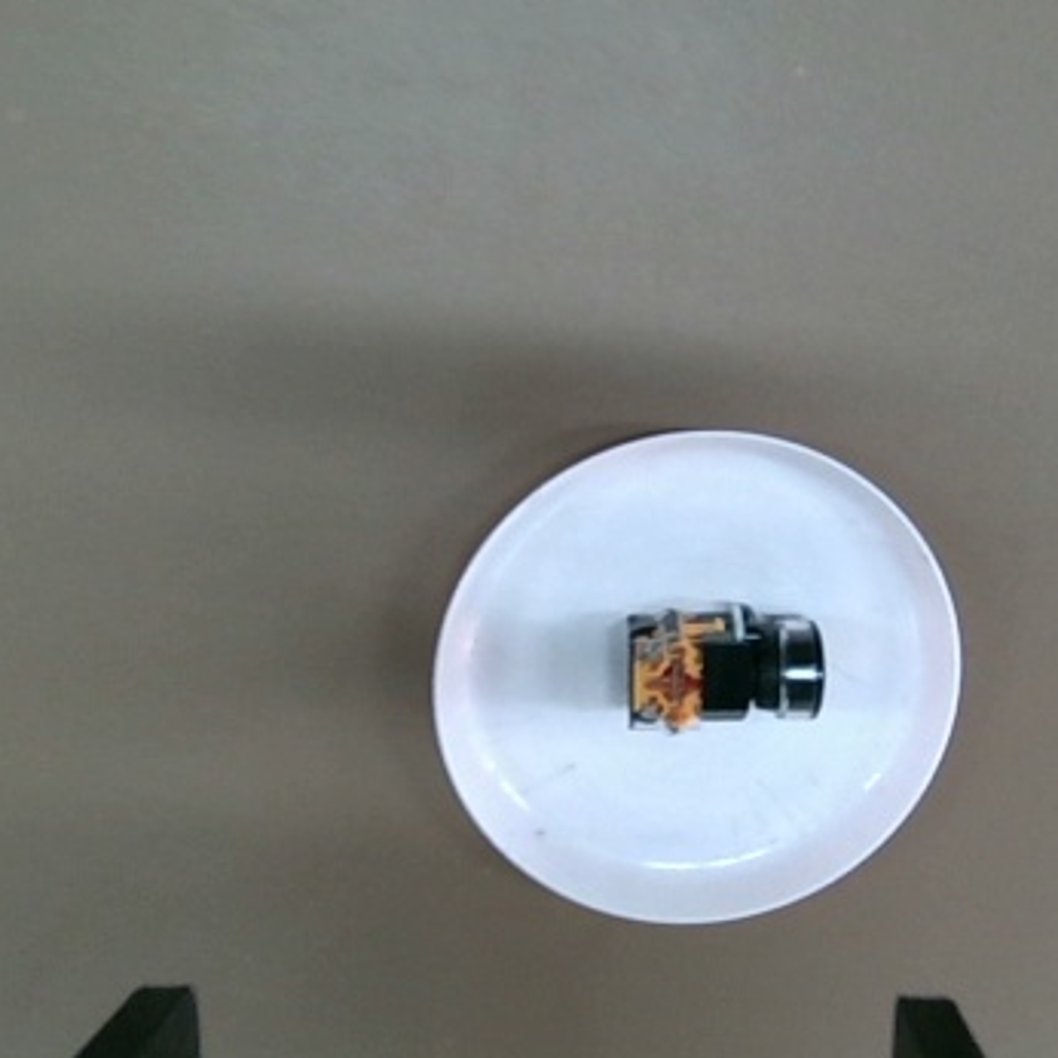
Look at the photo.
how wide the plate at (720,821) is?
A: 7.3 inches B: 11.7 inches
A: 7.3 inches
